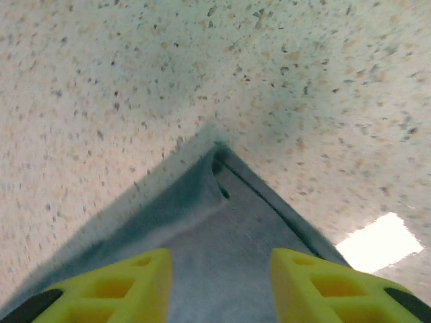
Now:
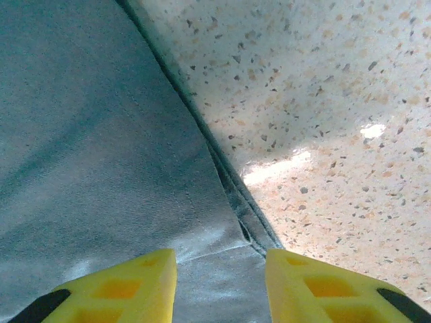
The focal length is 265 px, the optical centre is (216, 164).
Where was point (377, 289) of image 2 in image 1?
on the gripper
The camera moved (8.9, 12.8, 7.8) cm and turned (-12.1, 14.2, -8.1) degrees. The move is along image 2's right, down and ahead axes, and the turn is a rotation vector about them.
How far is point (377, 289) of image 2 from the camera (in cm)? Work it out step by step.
Same point in image 1: it moves with the camera, so can't triangulate
Depth by eye ≈ 6.2 cm
